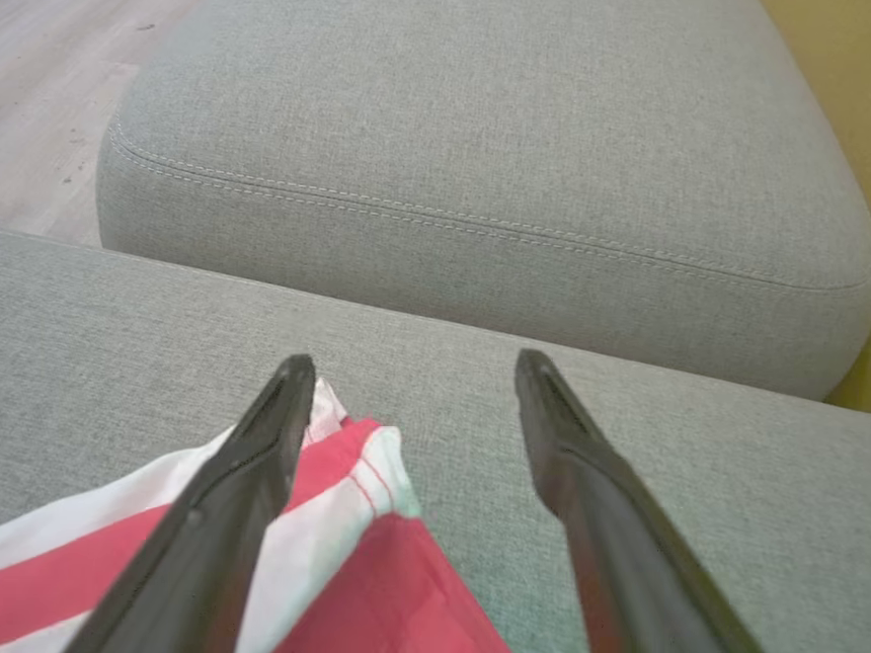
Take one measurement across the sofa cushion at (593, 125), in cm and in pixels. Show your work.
Real span ≈ 49.2 cm
Endpoints: (170, 36), (853, 181)
Apparent span = √((853 − 170)² + (181 − 36)²) = 698 px
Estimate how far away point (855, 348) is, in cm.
31.5
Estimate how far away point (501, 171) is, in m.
0.305
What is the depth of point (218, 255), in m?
0.328
